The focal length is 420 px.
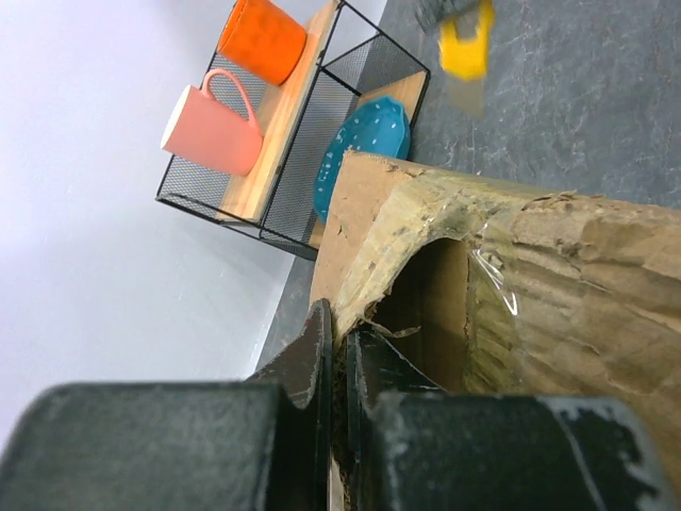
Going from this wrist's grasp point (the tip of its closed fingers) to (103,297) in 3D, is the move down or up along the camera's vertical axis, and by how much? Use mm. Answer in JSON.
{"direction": "down", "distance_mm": 40}

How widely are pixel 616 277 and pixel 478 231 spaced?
0.032 m

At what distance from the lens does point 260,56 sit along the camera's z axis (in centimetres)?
50.9

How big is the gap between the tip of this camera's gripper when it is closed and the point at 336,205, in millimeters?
45

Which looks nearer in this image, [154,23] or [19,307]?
[19,307]

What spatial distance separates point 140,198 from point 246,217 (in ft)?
0.781

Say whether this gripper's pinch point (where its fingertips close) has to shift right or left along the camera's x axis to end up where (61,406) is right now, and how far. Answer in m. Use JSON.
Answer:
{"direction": "left", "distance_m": 0.021}

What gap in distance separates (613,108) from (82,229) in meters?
0.649

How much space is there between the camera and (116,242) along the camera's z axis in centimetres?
60.7

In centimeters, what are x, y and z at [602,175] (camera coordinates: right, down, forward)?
(20.9, -6.7, 33.8)

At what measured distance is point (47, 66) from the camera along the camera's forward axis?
1.792 ft

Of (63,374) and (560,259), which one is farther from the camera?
(63,374)

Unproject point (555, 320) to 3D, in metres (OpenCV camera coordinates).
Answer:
(0.043, 0.013, 0.085)

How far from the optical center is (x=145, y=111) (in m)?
0.614

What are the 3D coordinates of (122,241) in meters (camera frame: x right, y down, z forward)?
(-0.331, -0.024, 0.611)

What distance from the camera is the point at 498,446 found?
3.1 centimetres

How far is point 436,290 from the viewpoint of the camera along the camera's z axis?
121 millimetres

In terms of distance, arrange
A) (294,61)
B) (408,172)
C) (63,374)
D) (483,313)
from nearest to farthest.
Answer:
(483,313) → (408,172) → (294,61) → (63,374)

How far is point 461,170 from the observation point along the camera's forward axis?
0.472 m

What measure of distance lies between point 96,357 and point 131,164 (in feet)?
0.941

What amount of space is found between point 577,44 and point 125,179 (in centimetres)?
59.4

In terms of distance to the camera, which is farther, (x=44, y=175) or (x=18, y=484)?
(x=44, y=175)

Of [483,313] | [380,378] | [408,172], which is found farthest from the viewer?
[408,172]

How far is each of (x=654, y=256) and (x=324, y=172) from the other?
622mm

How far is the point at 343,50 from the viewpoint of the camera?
78.2 centimetres

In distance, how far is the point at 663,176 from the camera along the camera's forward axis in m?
0.301

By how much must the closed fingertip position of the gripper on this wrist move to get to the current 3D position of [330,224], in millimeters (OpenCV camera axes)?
(-5, -32, 23)
